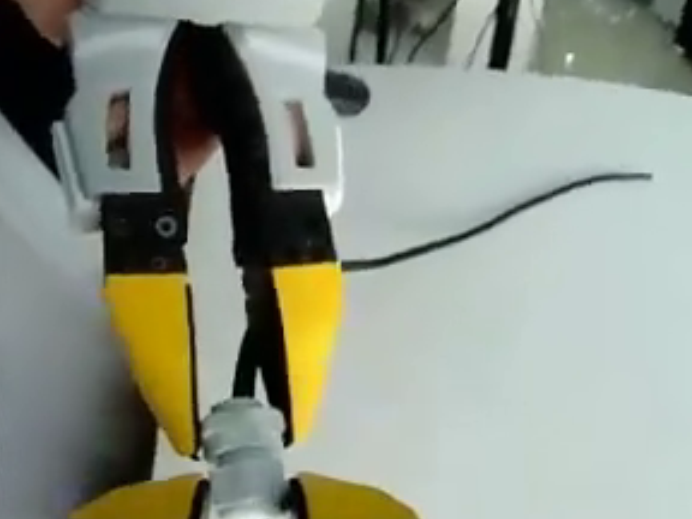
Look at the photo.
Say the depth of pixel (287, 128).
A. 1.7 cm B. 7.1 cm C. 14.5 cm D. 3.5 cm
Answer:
C
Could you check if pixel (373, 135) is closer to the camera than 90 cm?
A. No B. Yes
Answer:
B
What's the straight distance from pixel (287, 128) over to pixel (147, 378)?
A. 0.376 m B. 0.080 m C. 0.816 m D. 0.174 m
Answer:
B
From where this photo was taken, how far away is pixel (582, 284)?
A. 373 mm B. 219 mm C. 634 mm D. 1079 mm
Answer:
A
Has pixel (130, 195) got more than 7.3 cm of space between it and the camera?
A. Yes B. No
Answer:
A
